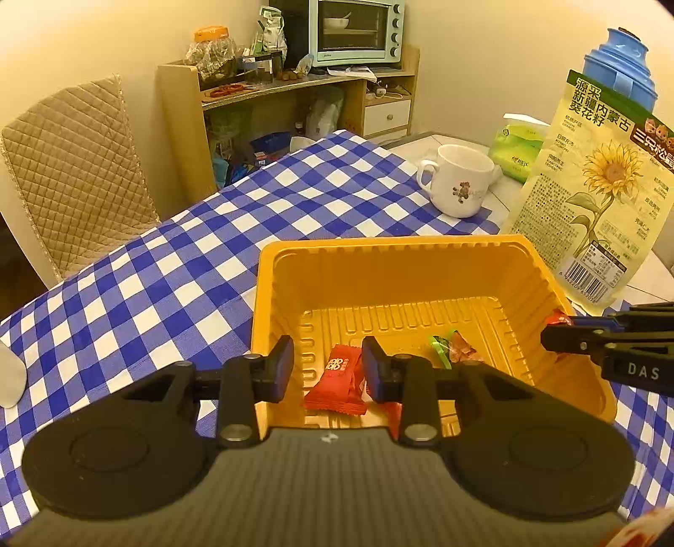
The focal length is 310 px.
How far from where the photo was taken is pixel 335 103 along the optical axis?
3.460ft

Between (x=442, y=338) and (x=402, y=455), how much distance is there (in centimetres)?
22.2

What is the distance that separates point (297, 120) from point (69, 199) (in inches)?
38.23

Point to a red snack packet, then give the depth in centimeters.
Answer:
(337,379), 22.3 centimeters

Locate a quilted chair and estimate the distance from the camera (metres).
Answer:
(76, 168), 0.682 metres

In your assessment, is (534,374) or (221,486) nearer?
(221,486)

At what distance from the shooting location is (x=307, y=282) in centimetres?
28.7

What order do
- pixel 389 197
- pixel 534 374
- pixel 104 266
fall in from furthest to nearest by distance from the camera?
pixel 389 197 → pixel 104 266 → pixel 534 374

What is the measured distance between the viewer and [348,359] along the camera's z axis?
23.7 cm

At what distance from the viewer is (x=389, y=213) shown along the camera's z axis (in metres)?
0.41

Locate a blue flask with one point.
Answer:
(619, 63)

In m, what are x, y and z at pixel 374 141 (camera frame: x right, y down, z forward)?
(0.179, -0.489, 1.159)

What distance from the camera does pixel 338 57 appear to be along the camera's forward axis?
2.995 ft

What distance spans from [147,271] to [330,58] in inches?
36.82

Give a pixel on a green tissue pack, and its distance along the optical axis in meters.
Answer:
(518, 147), 0.495 meters

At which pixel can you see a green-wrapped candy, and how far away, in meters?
[440,345], 0.251 meters

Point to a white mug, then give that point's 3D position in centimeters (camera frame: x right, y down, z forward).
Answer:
[459,181], at (17.0, -11.0, 37.2)

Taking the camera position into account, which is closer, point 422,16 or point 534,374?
point 534,374

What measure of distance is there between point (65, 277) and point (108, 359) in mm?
862

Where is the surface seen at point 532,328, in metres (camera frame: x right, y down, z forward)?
(0.201, 0.062, 0.258)

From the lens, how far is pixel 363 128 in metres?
1.08

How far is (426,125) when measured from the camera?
1190 mm

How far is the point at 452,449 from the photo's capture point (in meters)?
0.05
